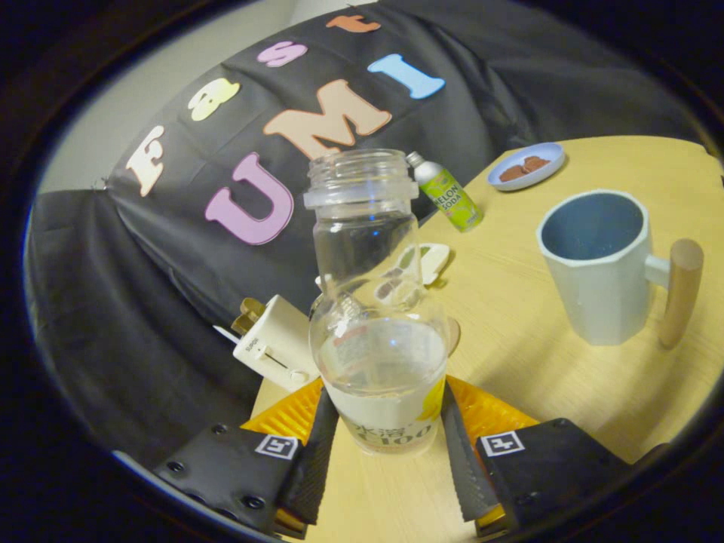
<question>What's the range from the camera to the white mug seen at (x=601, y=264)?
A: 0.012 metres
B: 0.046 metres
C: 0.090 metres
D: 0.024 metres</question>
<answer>C: 0.090 metres</answer>
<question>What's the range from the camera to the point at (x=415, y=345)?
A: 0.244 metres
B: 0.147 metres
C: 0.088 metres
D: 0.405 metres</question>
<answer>C: 0.088 metres</answer>
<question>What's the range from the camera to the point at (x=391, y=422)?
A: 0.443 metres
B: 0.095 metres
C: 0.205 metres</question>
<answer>B: 0.095 metres</answer>
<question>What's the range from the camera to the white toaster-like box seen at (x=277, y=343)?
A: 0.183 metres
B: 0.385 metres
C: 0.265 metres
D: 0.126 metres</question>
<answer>B: 0.385 metres</answer>
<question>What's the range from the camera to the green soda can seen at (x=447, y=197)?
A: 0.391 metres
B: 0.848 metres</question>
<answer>A: 0.391 metres</answer>
